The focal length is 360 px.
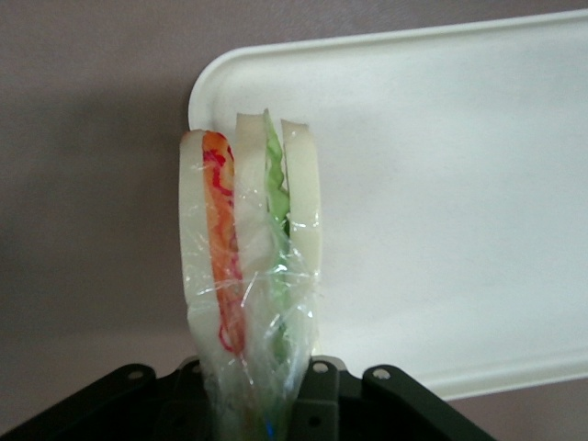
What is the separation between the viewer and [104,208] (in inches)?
8.21

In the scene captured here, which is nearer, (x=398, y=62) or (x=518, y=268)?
(x=398, y=62)

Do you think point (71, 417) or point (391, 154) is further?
point (391, 154)

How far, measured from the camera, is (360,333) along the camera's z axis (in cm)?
26.4

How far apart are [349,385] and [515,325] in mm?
232

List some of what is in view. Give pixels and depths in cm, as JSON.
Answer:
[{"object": "sandwich", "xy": [247, 248], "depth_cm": 11.1}]

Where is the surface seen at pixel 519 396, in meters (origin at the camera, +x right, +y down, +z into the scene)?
(0.199, 0.153, 0.316)

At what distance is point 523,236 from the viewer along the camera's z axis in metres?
0.248

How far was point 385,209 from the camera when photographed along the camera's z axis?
0.739 ft

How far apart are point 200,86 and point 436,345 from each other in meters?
0.248

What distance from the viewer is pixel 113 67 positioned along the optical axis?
0.180 meters

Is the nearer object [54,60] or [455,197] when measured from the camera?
[54,60]

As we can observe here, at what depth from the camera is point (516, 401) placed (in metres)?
0.317

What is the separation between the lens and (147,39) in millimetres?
177

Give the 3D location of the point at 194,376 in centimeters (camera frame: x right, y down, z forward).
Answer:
(-3.3, 4.8, 11.3)

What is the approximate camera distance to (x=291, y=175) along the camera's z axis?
0.123m

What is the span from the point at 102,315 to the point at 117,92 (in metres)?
0.145

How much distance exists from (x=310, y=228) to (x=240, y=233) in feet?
0.076
